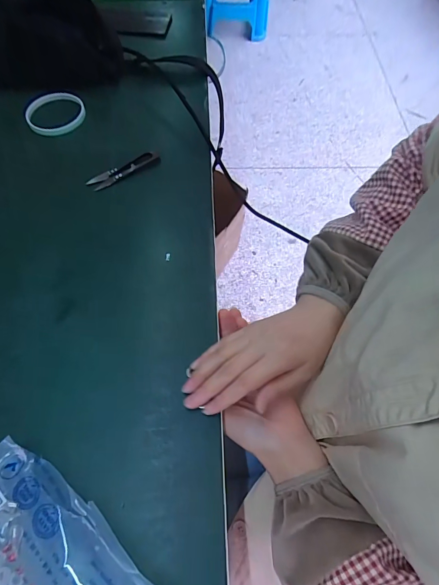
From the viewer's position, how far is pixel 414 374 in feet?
0.67

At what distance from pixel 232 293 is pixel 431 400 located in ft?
3.46

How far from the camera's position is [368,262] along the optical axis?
1.118 feet

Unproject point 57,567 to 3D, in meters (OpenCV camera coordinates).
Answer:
(-0.114, 0.195, 0.210)

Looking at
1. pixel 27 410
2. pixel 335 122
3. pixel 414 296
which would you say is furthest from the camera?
pixel 335 122

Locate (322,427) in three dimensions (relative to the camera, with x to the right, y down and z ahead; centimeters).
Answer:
(9.6, 12.9, 30.9)

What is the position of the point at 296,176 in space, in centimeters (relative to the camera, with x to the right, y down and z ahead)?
(32.3, -48.2, 155.5)

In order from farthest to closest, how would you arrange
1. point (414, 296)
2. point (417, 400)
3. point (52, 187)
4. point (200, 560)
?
point (52, 187) → point (200, 560) → point (414, 296) → point (417, 400)

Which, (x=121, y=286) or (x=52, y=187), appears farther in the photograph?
(x=52, y=187)

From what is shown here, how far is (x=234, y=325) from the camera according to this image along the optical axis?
1.157 feet

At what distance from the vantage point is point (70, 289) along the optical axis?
36.4cm

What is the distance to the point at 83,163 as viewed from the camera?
0.47 metres

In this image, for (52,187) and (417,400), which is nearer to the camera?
(417,400)

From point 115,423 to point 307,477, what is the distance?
0.18 meters

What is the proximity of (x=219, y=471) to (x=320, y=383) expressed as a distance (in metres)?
0.12

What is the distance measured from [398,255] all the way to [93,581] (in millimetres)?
319

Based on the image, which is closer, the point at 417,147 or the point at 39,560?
the point at 39,560

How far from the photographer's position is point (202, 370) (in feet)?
1.01

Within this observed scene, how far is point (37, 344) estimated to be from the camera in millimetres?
328

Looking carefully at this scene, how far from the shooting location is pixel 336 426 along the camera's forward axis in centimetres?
28.8

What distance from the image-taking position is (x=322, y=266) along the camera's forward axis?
357 millimetres

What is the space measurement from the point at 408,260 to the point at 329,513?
0.20m

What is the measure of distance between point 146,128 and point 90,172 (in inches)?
4.51
